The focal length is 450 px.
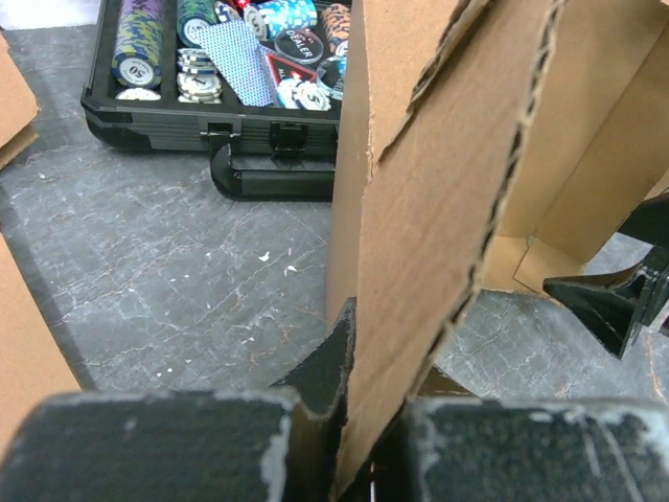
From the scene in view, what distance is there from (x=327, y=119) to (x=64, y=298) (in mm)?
257

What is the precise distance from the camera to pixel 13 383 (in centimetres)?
28.7

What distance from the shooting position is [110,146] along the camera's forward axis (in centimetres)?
43.0

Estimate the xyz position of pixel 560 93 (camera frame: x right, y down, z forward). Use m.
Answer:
(0.171, -0.119, 0.326)

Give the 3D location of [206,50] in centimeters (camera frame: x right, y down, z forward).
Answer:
(-11.5, -18.1, 41.8)

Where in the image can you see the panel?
[435,209]

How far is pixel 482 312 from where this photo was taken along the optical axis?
0.408m

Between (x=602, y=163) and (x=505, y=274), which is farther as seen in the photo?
(x=505, y=274)

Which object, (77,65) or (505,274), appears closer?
(505,274)

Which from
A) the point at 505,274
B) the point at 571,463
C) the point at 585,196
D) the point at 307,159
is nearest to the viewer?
the point at 571,463

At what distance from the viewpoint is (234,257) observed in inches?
15.36

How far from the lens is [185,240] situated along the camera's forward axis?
0.391 metres

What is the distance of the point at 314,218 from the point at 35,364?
0.778ft

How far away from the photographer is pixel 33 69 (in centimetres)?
46.3

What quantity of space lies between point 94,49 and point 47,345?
266 millimetres

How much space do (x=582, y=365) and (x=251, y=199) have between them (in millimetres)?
341

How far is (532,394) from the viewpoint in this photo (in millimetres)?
370

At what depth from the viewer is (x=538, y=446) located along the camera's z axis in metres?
0.030
